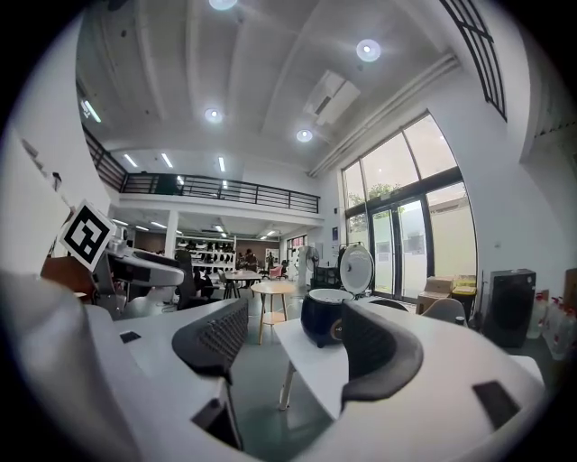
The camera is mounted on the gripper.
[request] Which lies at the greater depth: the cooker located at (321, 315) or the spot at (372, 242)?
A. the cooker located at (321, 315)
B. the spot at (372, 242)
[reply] B.
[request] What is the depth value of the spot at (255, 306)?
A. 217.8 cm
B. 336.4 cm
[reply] B.
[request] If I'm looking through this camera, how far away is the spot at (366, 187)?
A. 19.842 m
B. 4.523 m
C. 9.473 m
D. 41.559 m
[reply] B.
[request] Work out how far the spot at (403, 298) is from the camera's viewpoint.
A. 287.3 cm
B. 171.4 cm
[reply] A.
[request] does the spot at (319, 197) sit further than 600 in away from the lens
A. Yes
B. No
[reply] B.
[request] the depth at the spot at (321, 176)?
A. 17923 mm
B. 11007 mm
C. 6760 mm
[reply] C.
